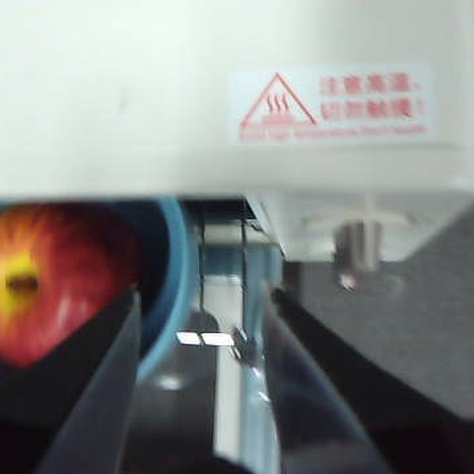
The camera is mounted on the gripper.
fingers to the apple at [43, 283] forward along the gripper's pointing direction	9.6 cm
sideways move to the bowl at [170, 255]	1.5 cm left
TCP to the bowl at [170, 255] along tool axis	11.0 cm
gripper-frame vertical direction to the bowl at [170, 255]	down
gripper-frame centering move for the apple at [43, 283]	6.5 cm left / 5.1 cm down
